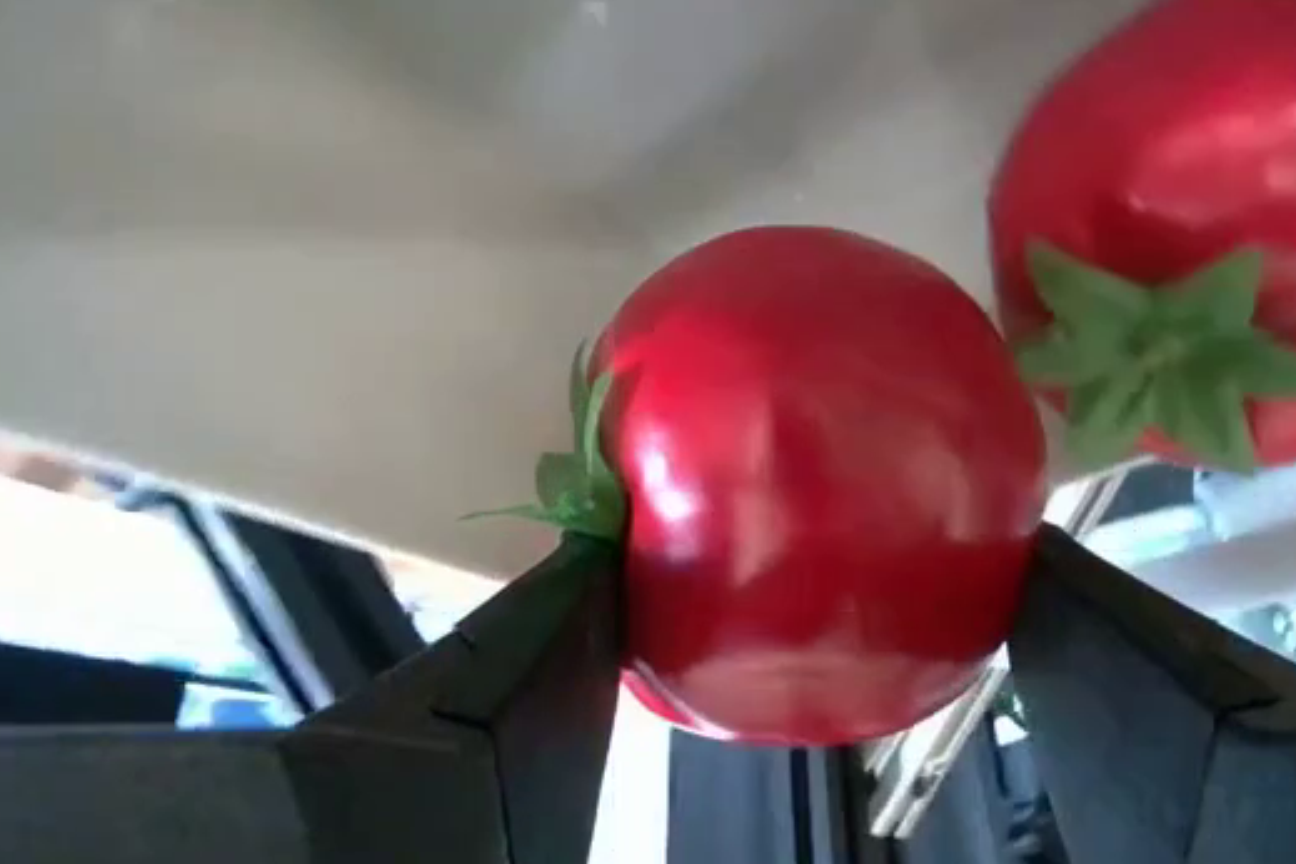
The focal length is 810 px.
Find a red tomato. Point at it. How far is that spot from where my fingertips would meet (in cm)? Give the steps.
Where the fingertips would meet: pixel (814, 570), depth ≈ 11.0 cm
Red tomato: pixel (825, 443), depth ≈ 8.0 cm
Forward = object depth - fingertip depth = 8.0 - 11.0 = -3.0 cm
Right of the fingertips ≈ -0.2 cm
Down from the fingertips ≈ -1.8 cm
Distance = √(forward² + right² + down²) = √((-3.0)² + (-0.2)² + (-1.8)²) = 3.5 cm
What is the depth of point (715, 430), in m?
0.082
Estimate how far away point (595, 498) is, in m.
0.091
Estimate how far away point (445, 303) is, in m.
0.132
